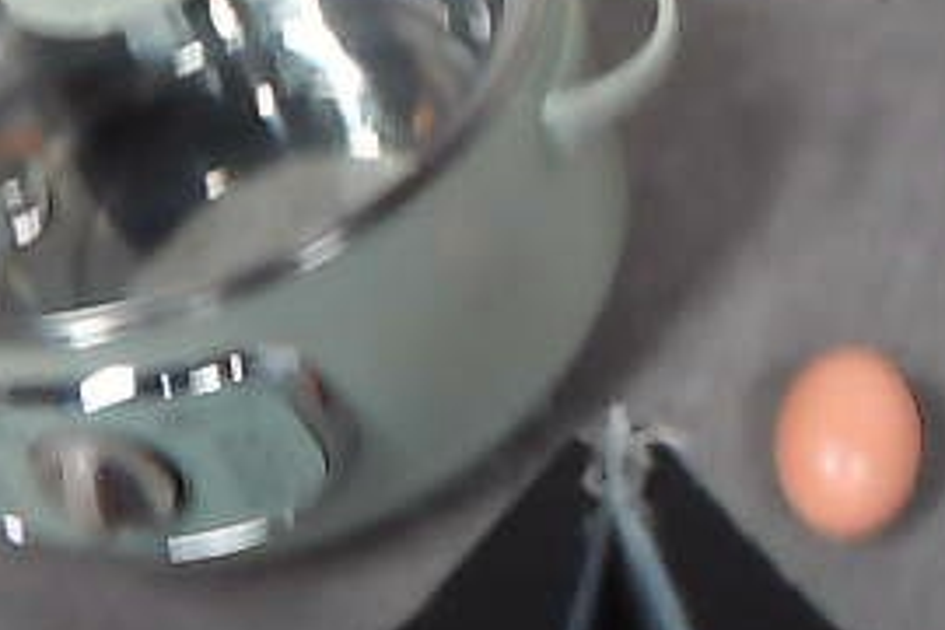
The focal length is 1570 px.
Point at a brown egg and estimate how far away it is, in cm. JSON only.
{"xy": [848, 435], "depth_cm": 45.1}
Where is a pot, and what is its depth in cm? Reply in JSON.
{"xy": [187, 162], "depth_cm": 57.1}
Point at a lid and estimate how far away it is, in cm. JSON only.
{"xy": [162, 50], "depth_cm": 54.7}
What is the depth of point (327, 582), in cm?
48.8
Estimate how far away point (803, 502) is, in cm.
45.1
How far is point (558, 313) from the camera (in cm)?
48.1
